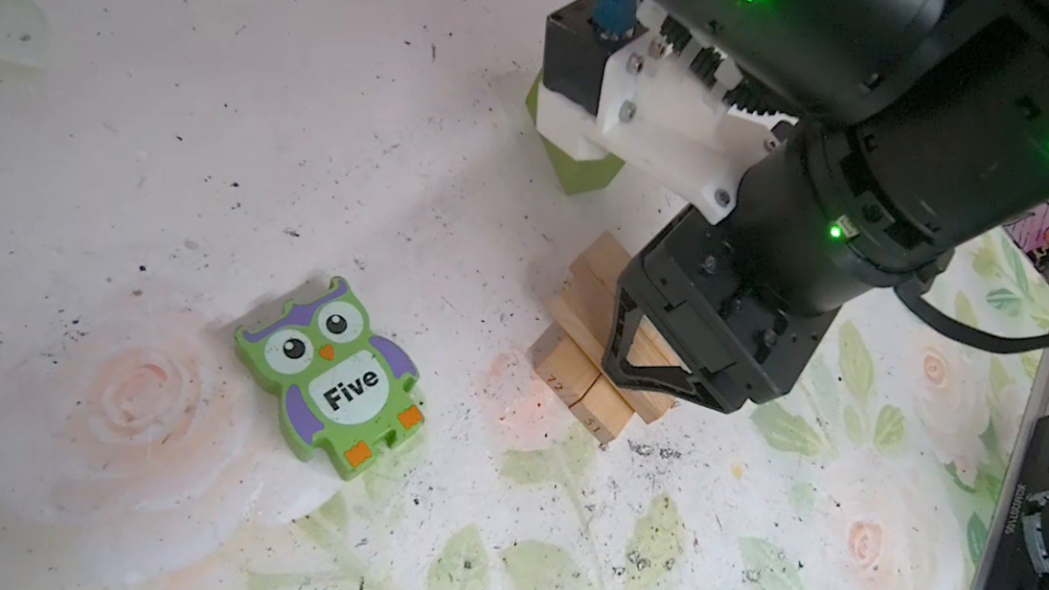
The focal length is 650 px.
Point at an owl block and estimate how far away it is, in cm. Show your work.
Position in the image: (342, 376)
Opposite edges: (287, 300), (380, 453)
Span in the image = sqrt((380 - 287)**2 + (453 - 300)**2) = 179 px
Physical span ~ 6.9 cm
Distance from the camera = focal length * physical span / span in the image = 650 * 6.9 / 179 = 25.1 cm
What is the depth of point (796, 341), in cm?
23.4
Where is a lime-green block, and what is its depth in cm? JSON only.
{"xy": [584, 181], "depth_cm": 36.8}
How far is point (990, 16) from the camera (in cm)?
13.9
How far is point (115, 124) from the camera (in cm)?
27.4
